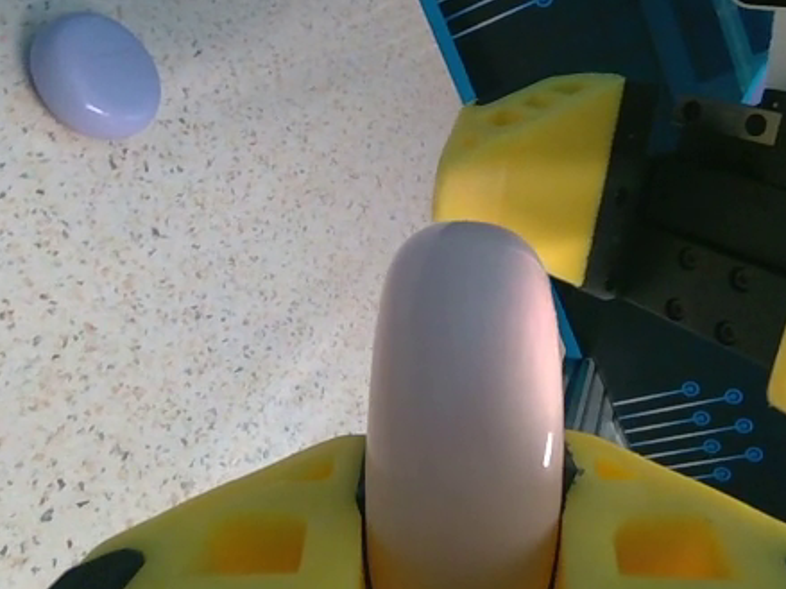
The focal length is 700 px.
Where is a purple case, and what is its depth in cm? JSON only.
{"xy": [95, 72], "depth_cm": 25.3}
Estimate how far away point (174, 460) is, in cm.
25.9
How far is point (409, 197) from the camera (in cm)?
48.8
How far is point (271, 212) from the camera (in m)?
0.352
